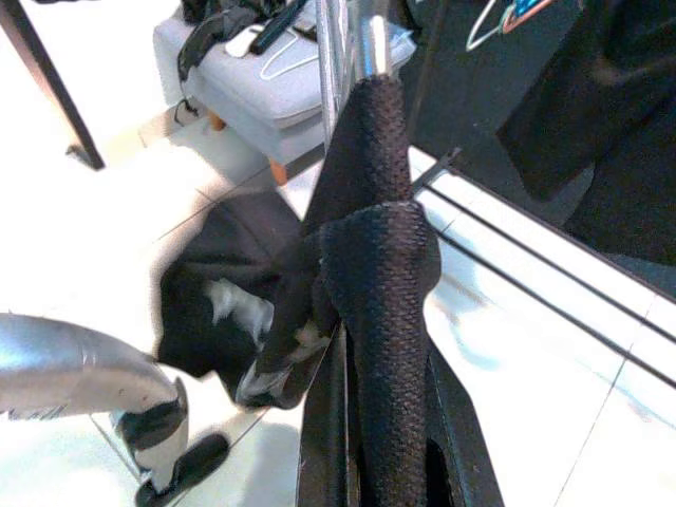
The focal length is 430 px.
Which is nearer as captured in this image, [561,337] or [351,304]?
[351,304]

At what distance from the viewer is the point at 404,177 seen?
6.6 centimetres

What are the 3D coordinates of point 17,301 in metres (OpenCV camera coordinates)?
(-0.726, 0.126, 0.964)

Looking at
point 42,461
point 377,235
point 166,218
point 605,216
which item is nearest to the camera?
point 377,235

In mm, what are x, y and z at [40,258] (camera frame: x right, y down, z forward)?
(-726, 30, 1040)

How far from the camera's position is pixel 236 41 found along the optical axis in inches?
40.39

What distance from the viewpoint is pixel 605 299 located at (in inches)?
40.51

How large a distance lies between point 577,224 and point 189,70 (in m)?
0.948

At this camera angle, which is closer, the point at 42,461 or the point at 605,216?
the point at 605,216

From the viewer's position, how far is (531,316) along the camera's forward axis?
1007 millimetres

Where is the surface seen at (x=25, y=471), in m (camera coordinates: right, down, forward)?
(-0.566, 0.411, 0.775)

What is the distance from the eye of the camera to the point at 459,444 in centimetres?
6.8

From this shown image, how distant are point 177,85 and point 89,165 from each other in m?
0.350

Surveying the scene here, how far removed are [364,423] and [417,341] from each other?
15 mm

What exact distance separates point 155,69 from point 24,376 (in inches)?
42.02

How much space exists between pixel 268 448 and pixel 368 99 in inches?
34.19

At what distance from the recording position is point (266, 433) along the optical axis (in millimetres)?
833

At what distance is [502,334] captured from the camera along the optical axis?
979mm

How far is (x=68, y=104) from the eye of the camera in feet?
3.525

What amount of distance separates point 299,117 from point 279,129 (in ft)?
0.173

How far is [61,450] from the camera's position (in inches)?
31.39

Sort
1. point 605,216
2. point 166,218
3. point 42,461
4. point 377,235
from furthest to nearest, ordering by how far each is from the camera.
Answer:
point 166,218
point 42,461
point 605,216
point 377,235

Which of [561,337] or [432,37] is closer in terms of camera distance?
[432,37]
